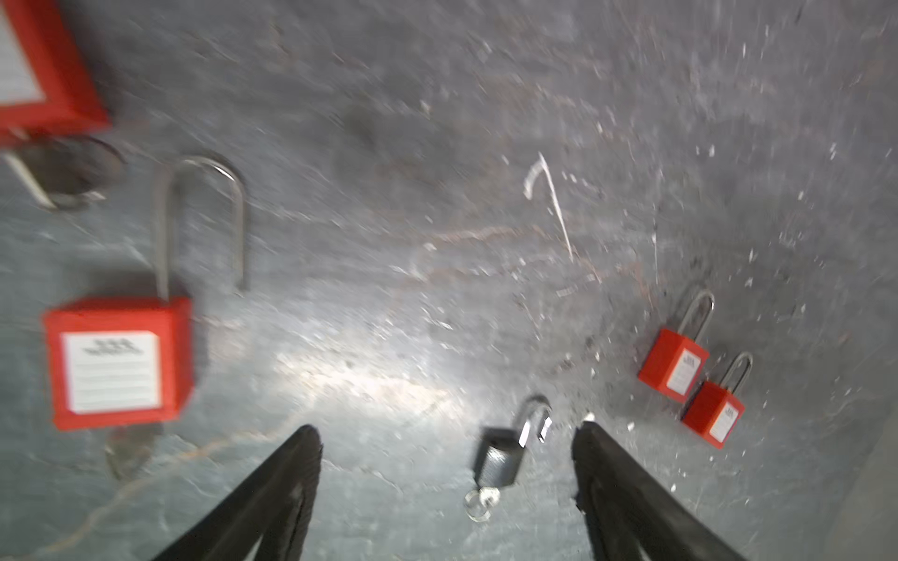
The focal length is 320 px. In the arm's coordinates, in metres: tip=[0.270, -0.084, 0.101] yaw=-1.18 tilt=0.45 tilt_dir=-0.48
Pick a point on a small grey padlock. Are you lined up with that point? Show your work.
Small grey padlock: at (503, 445)
Where the gripper would land: (387, 330)
Gap right in the picture ≈ 0.077 m
Gap up in the picture ≈ -0.087 m
Picture right, in the arm's axes = (cos(yaw), sin(yaw)) = (cos(-1.18), sin(-1.18)) = (0.381, -0.925)
Picture up, in the arm's axes = (-sin(yaw), cos(yaw)) = (0.925, 0.381)
Move = gap right · picture right + gap up · picture up = 0.077 · (0.381, -0.925) + (-0.087) · (0.925, 0.381) = (-0.051, -0.104) m
New position = tip + move = (0.270, -0.084) + (-0.051, -0.104) = (0.219, -0.188) m
Length of the move = √((-0.051)² + (-0.104)²) = 0.116 m
Lined up (within 0.02 m)? 0.116 ≥ 0.02, so no
